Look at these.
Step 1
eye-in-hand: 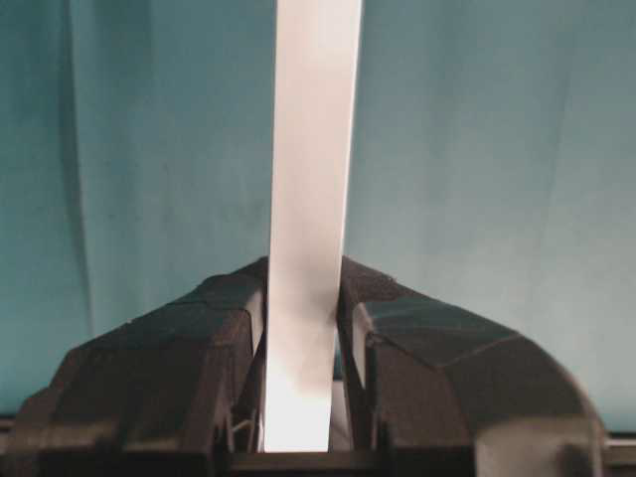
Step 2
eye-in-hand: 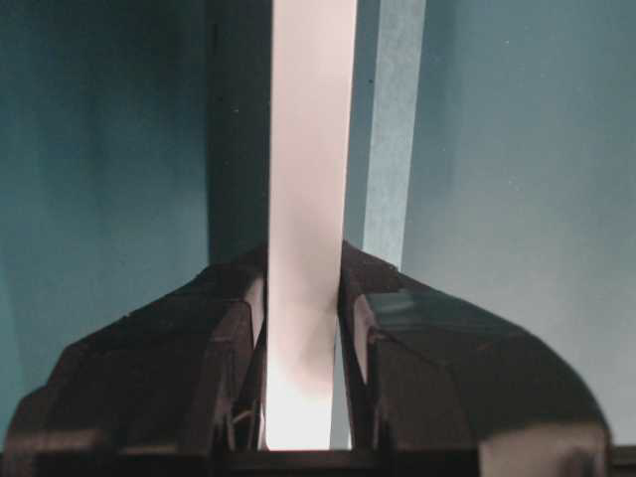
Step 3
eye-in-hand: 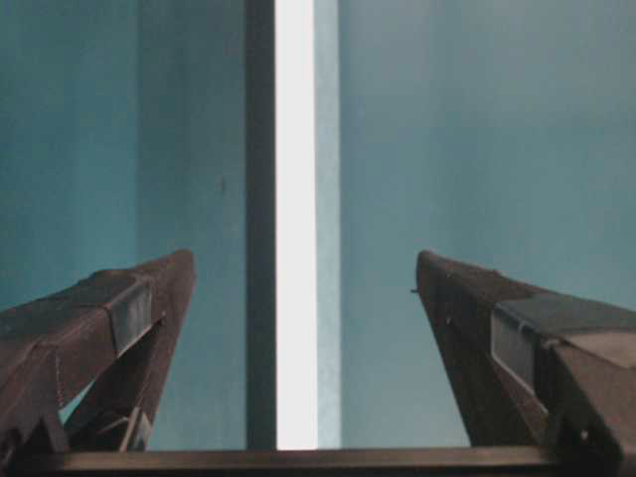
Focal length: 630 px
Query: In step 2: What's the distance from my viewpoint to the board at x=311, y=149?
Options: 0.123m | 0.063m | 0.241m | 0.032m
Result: 0.123m
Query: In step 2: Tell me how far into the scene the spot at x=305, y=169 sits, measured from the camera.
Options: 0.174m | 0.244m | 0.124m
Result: 0.124m
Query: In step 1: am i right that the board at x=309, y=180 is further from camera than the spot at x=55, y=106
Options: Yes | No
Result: No
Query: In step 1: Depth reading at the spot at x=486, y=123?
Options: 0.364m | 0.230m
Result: 0.364m
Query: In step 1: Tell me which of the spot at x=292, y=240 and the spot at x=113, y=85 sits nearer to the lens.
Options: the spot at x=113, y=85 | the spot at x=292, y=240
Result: the spot at x=292, y=240
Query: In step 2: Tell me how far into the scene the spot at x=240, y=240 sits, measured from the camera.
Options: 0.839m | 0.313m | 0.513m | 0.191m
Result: 0.191m
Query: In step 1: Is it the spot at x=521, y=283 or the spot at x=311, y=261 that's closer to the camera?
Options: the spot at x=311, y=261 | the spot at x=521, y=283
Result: the spot at x=311, y=261
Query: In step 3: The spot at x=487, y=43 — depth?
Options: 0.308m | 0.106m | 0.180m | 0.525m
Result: 0.308m
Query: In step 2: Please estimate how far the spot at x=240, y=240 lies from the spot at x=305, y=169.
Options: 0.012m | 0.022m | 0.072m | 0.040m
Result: 0.072m
